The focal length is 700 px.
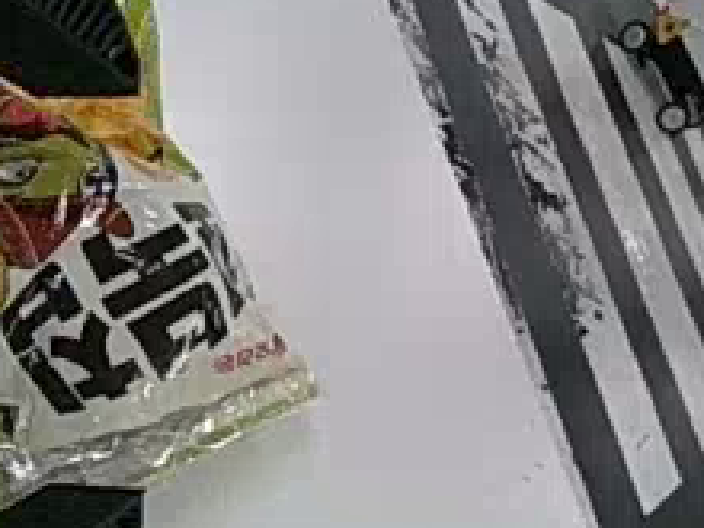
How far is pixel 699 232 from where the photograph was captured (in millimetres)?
3884

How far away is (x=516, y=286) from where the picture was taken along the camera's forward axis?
7.010ft

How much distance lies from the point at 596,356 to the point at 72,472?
7.658ft

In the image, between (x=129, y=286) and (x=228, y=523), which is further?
(x=228, y=523)

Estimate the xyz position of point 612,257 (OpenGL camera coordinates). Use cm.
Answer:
(108.0, 2.6, -280.3)

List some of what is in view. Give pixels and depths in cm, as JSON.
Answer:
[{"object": "green-and-white corn snack bag", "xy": [113, 292], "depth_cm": 25.0}]

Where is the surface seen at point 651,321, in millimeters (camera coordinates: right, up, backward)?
(1262, -243, -2833)

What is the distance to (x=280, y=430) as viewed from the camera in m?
0.347

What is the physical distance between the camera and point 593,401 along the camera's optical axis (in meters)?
2.218

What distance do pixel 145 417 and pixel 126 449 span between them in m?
0.013

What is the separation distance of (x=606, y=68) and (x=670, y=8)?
0.662 meters

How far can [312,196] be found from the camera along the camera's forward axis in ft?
1.420

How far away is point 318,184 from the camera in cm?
44.3

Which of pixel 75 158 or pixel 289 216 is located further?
pixel 289 216

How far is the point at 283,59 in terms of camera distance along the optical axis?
466mm

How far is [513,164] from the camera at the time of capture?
96.51 inches

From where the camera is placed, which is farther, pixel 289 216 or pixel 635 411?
pixel 635 411

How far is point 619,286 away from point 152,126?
2.686 m
